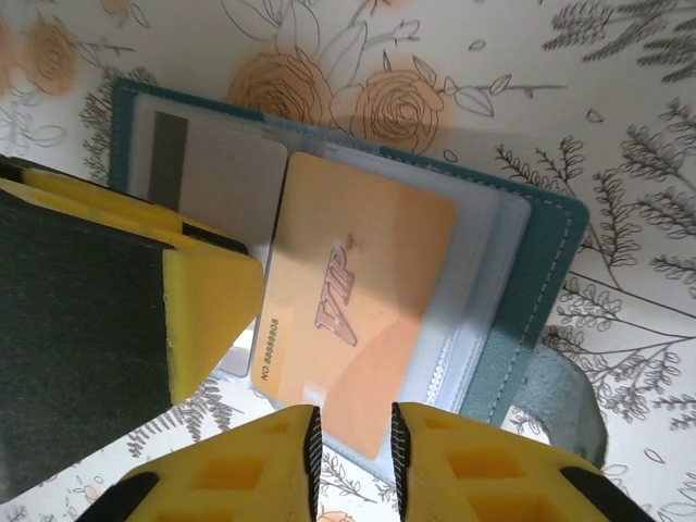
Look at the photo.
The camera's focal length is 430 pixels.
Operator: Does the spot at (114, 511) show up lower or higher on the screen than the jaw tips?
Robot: Lower.
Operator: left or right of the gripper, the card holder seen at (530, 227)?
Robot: Right.
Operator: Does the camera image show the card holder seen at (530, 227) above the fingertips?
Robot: Yes.
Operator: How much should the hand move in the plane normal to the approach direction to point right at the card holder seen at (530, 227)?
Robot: Right: 4.4 cm, up: 3.5 cm.
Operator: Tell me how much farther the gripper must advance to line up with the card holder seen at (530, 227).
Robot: 2.9 cm.
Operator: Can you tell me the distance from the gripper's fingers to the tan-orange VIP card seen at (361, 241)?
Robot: 5.0 cm.
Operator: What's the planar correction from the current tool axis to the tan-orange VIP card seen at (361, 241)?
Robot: Right: 0.2 cm, up: 2.5 cm.
